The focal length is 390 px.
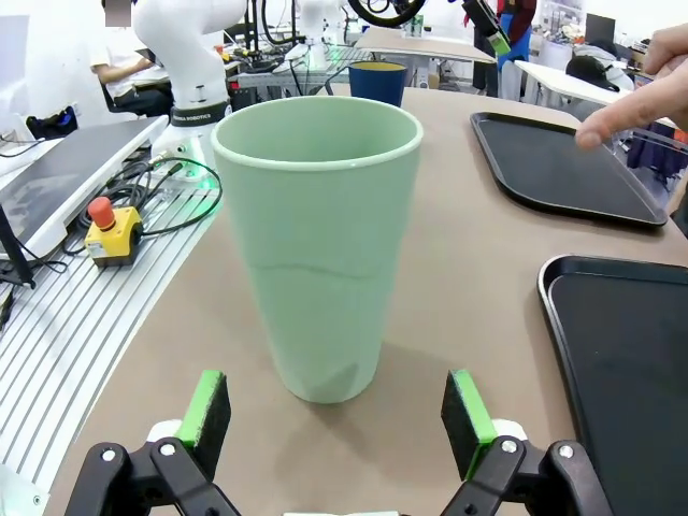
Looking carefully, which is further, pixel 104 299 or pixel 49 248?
pixel 49 248

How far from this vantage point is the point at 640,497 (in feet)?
0.512

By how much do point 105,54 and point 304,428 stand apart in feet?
8.907

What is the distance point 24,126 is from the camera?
5.968 feet

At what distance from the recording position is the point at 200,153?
2.318ft

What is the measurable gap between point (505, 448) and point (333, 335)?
106 millimetres

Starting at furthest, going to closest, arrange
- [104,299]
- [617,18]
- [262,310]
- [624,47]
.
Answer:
[617,18]
[624,47]
[104,299]
[262,310]

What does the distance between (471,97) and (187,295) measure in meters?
0.758

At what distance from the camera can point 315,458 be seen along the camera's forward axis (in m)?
0.206

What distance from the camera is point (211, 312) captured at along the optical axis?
29.7cm

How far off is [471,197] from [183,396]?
36.2 cm

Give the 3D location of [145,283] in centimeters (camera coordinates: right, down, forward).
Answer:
(-29.5, 2.5, 52.2)

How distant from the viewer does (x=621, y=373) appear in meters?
0.232

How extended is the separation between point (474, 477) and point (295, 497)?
148 mm

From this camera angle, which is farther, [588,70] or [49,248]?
[588,70]

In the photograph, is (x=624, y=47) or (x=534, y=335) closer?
(x=534, y=335)

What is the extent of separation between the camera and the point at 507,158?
519 millimetres

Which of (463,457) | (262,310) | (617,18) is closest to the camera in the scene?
(463,457)

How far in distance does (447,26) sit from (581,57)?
9.967 ft

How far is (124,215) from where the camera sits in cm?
54.3

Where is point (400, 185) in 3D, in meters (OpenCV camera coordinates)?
(0.020, -0.030, 0.139)

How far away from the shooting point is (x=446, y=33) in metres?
3.743

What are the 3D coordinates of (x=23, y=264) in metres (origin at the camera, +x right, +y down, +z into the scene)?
(-0.464, -0.002, 0.421)
